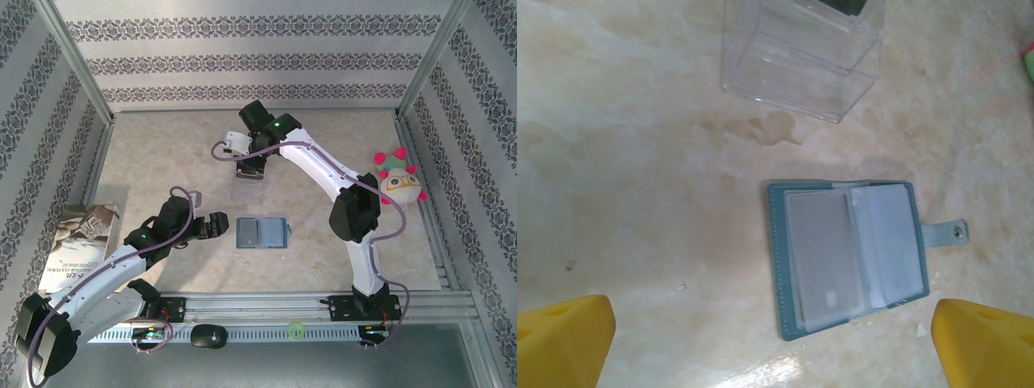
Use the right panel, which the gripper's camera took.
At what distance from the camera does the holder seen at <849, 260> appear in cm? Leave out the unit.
24.0
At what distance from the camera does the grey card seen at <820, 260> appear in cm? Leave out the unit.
22.7
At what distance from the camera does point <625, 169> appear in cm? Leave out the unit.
17.8
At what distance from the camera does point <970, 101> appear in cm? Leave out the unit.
40.1
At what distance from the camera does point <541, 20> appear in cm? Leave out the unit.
17.0
